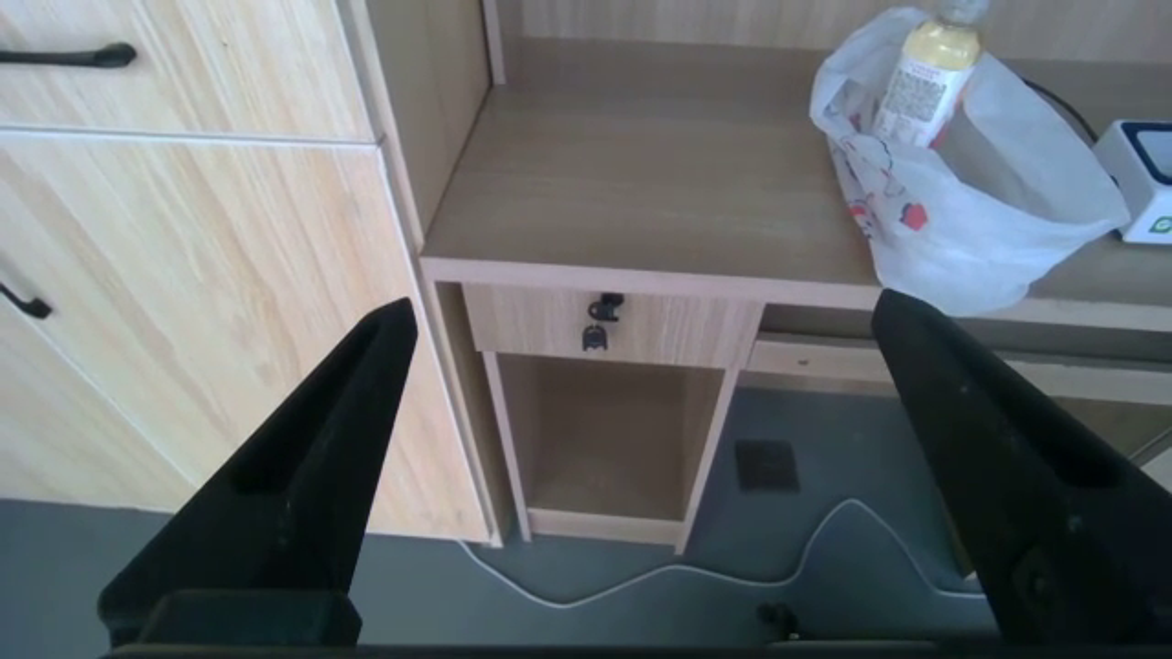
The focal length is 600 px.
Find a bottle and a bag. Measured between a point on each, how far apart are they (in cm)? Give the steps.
Bottle: pixel (942, 46), depth ≈ 49.9 cm
Bag: pixel (975, 211), depth ≈ 41.4 cm
Difference across the image ≈ 16.0 cm
Depth difference = 49.9 - 41.4 = 8.5 cm
Total distance = sqrt(difference across the image^2 + depth difference^2) = sqrt(16.0^2 + 8.5^2) = 18.1 cm
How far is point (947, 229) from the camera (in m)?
0.43
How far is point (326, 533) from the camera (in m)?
0.09
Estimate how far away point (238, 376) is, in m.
0.65
